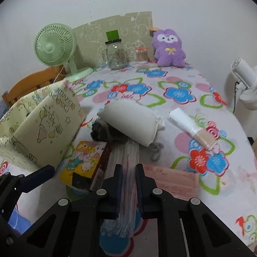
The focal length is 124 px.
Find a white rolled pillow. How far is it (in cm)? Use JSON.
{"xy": [131, 124], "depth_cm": 14.3}
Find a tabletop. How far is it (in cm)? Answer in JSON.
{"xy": [160, 108], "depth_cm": 24.1}
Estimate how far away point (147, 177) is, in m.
0.097
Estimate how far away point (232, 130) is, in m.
0.169
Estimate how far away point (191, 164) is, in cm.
14.9
